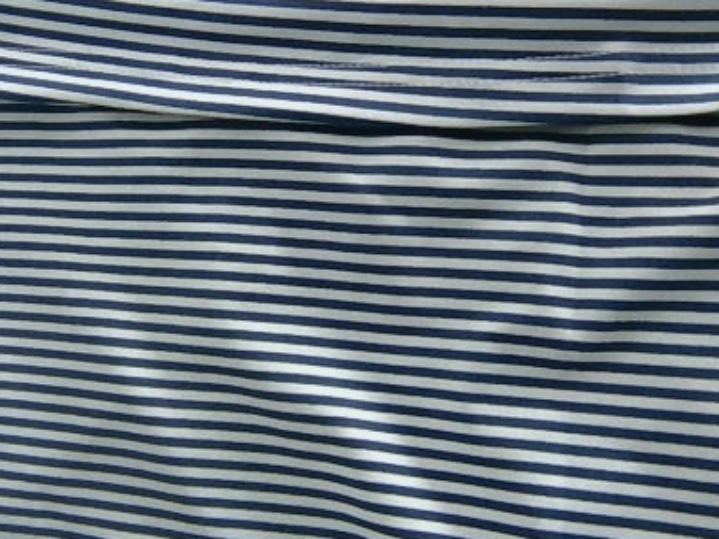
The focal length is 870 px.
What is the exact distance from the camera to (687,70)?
256 millimetres

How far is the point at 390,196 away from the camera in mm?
276

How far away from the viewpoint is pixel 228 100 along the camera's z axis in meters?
0.283

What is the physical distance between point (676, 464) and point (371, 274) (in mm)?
107

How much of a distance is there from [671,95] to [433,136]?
0.070m

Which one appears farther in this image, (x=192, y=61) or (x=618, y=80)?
(x=192, y=61)

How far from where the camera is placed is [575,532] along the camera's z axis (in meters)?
0.259

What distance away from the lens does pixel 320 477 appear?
0.274 meters

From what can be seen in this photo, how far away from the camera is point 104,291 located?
29.6cm

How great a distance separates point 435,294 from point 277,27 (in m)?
0.099

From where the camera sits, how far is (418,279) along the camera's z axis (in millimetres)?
274

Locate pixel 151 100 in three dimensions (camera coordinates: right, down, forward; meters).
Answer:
(-0.069, -0.056, 0.288)

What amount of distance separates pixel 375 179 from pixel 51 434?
0.142m

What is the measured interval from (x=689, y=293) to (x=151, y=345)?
0.560 feet

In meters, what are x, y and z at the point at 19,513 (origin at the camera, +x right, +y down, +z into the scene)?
(-0.118, 0.085, 0.301)

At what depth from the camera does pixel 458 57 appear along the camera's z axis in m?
0.268

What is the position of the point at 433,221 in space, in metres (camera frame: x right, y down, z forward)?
(0.023, -0.015, 0.273)

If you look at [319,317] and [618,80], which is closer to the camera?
[618,80]

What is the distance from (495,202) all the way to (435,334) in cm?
4.5

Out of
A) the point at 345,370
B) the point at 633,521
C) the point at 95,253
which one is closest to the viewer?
the point at 633,521

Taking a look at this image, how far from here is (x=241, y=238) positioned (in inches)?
11.29

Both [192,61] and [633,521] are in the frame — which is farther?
[192,61]

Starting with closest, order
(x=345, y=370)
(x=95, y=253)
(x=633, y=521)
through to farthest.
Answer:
(x=633, y=521)
(x=345, y=370)
(x=95, y=253)
